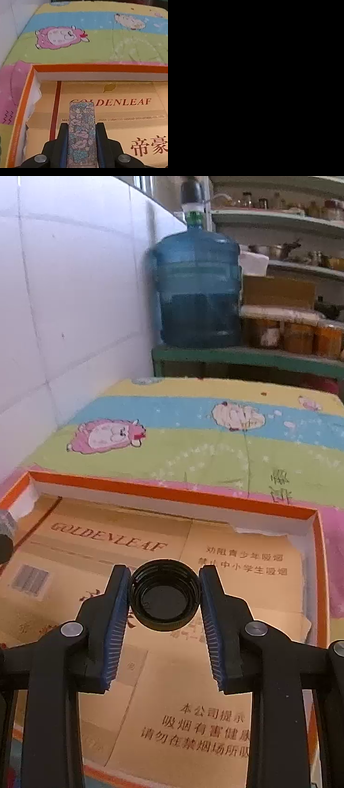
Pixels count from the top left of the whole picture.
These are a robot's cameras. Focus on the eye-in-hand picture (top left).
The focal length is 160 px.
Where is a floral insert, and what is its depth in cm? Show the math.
Pixel: (81, 134)
Endpoints: (68, 133), (95, 133)
Apparent span = 95 − 68 = 27 px
Actual span ≈ 1.9 cm
Depth = focal length × actual span ÷ apparent span = 160 × 1.9 ÷ 27 = 11.3 cm
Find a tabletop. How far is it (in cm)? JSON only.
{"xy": [110, 42], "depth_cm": 32.7}
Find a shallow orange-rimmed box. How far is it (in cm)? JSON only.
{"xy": [118, 68], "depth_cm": 22.6}
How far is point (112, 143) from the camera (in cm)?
9.4
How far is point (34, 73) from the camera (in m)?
0.226
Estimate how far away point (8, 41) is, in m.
0.317
